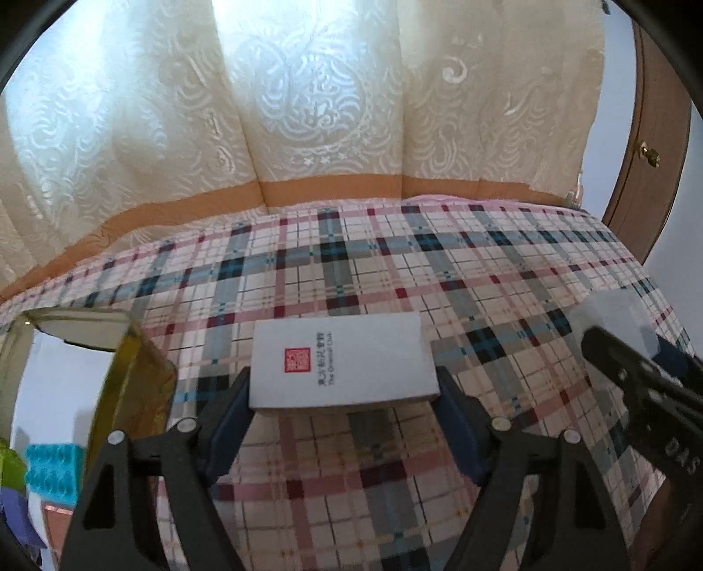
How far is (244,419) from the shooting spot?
91mm

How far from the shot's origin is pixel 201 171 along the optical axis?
0.697 feet

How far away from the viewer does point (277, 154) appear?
0.732 ft

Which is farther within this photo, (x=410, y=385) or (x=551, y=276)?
(x=551, y=276)

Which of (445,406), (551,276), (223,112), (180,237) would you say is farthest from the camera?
(180,237)

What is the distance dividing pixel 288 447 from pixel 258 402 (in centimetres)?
3.9

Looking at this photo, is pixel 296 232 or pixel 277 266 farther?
pixel 296 232

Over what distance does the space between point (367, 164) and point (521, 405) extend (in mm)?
243

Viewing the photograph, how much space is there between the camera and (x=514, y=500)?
1.57 inches

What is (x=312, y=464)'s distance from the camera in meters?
0.11

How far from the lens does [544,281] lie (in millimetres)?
192

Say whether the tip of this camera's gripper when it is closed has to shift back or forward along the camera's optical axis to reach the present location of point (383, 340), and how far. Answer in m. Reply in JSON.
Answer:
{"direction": "back", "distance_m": 0.019}

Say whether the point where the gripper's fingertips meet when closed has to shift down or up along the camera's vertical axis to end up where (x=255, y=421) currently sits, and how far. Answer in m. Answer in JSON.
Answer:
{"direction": "down", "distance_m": 0.027}

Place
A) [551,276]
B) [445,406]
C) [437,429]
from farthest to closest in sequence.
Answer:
[551,276], [437,429], [445,406]

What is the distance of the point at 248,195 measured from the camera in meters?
0.25

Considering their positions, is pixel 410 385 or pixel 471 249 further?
pixel 471 249

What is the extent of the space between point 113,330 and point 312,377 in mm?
111

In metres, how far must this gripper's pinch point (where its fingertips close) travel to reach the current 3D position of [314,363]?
0.03

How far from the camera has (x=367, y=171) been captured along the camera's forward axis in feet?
0.82

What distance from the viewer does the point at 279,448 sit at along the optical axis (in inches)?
4.53

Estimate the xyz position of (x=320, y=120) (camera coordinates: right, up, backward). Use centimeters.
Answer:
(-2.1, 16.0, -19.8)

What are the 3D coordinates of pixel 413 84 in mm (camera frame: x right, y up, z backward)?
(65, 202, -185)

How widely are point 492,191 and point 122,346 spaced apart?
1.250 ft

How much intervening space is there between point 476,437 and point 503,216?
0.28 meters

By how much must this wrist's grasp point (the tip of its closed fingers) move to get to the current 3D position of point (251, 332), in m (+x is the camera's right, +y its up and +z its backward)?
(-0.058, 0.015, -0.032)

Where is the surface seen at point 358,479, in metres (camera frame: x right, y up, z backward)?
(0.007, -0.083, -0.105)

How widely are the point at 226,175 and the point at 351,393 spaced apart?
23.3 cm
